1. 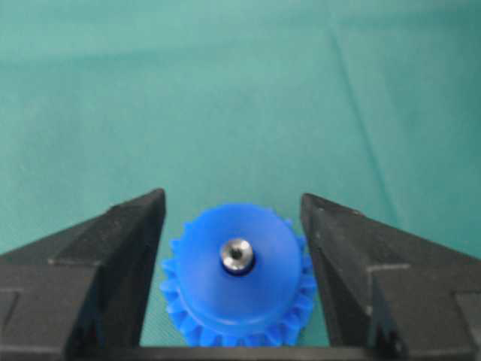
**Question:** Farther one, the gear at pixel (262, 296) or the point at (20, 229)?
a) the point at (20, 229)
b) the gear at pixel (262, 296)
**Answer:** a

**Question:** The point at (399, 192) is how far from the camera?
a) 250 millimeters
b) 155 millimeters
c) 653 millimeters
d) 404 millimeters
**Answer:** a

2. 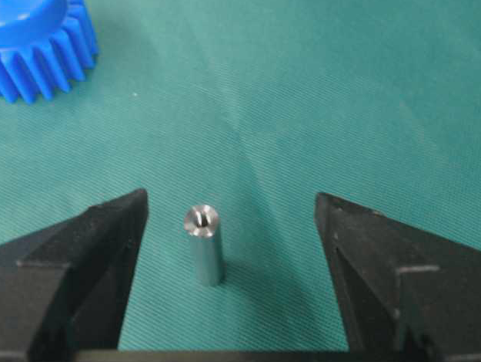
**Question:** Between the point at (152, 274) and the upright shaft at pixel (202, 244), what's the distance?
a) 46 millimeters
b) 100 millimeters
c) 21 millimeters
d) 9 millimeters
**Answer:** a

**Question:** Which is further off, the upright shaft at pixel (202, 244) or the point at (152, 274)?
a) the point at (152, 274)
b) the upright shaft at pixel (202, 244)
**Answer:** a

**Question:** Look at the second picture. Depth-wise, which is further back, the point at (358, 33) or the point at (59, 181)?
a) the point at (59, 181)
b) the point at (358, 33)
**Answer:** b

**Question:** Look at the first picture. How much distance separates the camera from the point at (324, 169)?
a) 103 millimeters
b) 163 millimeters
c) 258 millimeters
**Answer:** c

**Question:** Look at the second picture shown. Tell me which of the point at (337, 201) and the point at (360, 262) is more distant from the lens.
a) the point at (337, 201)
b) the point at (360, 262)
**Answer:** a

